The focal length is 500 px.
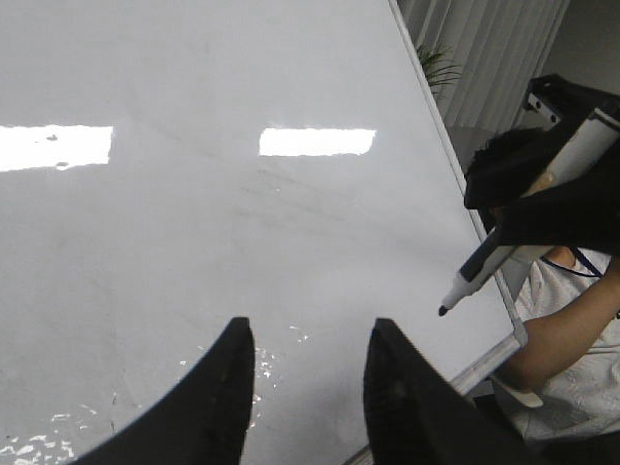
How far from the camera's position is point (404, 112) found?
596mm

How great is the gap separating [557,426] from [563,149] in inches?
38.81

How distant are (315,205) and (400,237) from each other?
12.2 cm

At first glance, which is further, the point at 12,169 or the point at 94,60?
the point at 94,60

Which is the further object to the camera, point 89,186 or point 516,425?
point 516,425

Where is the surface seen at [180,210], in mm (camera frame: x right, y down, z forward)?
(-84, -14, 328)

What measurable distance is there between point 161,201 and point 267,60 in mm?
186

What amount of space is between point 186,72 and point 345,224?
0.610 ft

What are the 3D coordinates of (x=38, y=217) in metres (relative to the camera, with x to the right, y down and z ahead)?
(-0.140, -0.008, 0.264)

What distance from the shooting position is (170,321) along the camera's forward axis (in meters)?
0.303

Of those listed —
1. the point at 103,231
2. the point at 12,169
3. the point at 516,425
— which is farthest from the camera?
the point at 516,425

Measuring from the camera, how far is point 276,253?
0.380 m

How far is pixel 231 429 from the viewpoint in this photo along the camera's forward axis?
0.278ft

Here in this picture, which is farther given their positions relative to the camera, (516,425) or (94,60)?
(516,425)

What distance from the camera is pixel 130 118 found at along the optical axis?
0.318 metres

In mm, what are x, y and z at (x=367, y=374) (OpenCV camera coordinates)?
(13, 31, 111)

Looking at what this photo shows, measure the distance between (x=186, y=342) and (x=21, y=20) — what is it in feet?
0.673

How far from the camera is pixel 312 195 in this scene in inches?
16.95

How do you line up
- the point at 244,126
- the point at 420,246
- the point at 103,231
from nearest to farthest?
1. the point at 103,231
2. the point at 244,126
3. the point at 420,246

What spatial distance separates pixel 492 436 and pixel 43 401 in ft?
0.769

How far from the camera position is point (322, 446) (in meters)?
0.359

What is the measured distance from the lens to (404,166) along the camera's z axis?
559 mm

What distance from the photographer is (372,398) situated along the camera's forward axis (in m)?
0.107
